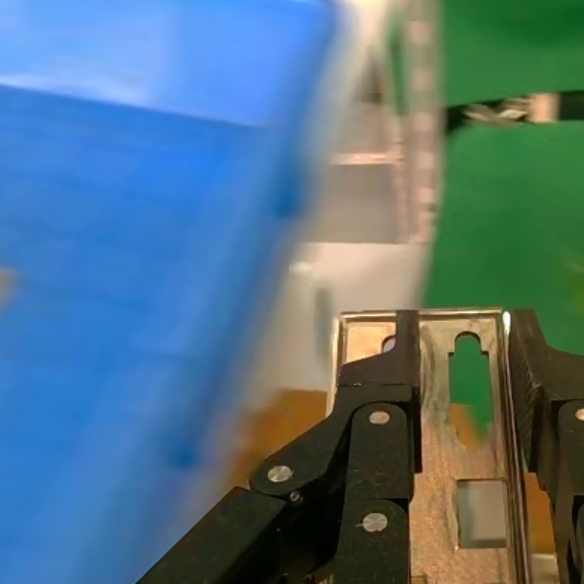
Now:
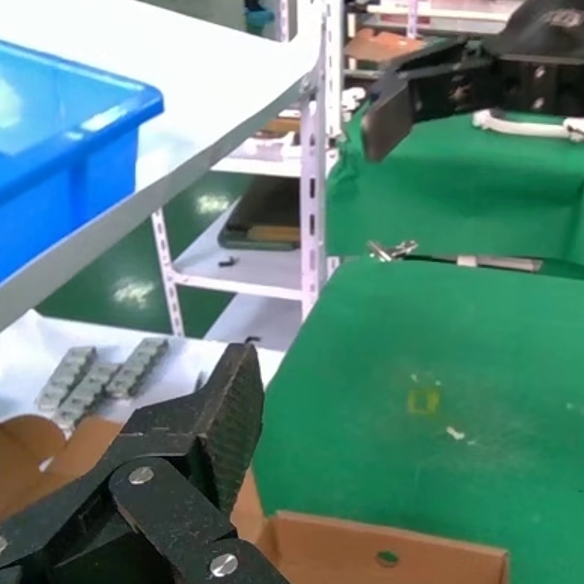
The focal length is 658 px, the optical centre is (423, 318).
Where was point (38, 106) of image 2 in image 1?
[188, 44]
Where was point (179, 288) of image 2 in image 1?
hidden
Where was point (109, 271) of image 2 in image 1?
hidden
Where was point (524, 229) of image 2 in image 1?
out of view
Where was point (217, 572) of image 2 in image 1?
on the gripper
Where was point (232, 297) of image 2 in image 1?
hidden
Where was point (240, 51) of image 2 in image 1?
out of view
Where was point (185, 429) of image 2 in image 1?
on the gripper
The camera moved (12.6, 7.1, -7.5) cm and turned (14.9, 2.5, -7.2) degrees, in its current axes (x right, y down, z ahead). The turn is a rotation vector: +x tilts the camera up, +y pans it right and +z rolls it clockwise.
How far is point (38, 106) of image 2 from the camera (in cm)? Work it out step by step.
In image 1: (188, 44)
Lens distortion: small
Corrected for the turn = (188, 44) rotated by (-14.9, -2.5, 7.2) degrees = (198, 199)
Disparity in x = 198 − 38 = 160 px
Pixels from centre = 198 − 423 = -225 px
Depth = (focal length × move right − pixels from centre × move ahead) ÷ disparity = (658 × 12.6 − (-225) × (-7.5)) ÷ 160 = (8290.8 − 1687.5) ÷ 160 = 6603.3 ÷ 160 = 41.3 cm
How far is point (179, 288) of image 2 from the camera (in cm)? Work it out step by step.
In image 1: hidden, so can't triangulate
Estimated depth ≈ 223.0 cm
